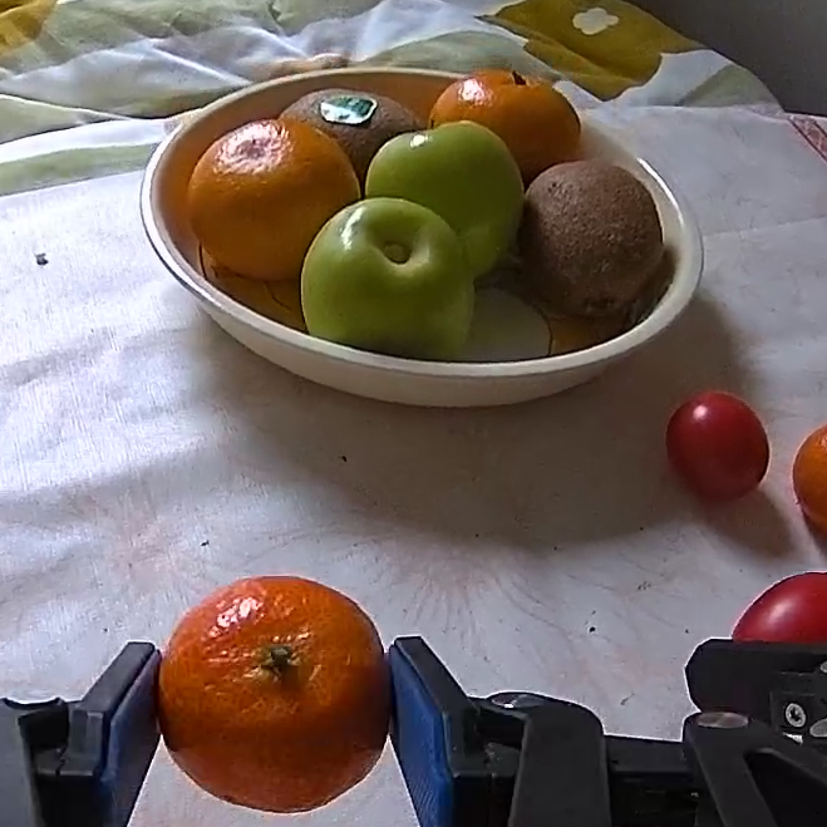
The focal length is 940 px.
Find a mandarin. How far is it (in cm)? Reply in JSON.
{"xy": [274, 693], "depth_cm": 13.0}
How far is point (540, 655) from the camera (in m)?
0.233
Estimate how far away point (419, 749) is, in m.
0.117
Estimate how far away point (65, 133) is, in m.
0.722
